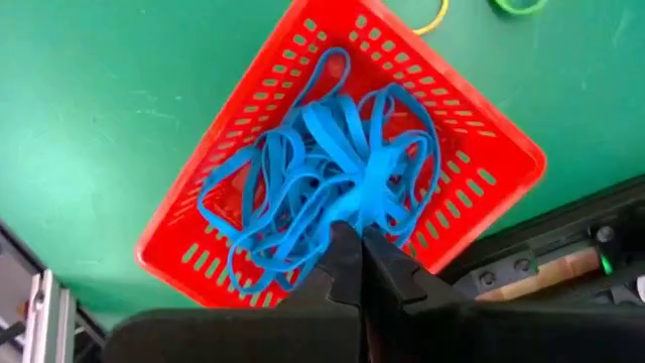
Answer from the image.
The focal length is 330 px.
Quick one: depth of the spot at pixel <198, 168>?
1: 13 cm
2: 10 cm
1
Between the spot at pixel <368, 48> and the spot at pixel <198, 168>, how far is it?
1: 27 cm
2: 47 cm
3: 15 cm
4: 9 cm
4
The spot at pixel <367, 109> is it farther from camera than the spot at pixel <368, 48>?
1: Yes
2: No
1
What's the camera's distance to the spot at pixel <383, 133>?
1: 36 cm
2: 76 cm
3: 17 cm
4: 159 cm
3
please estimate depth for the spot at pixel <304, 212>
1: 61 cm
2: 8 cm
3: 31 cm
4: 16 cm
4
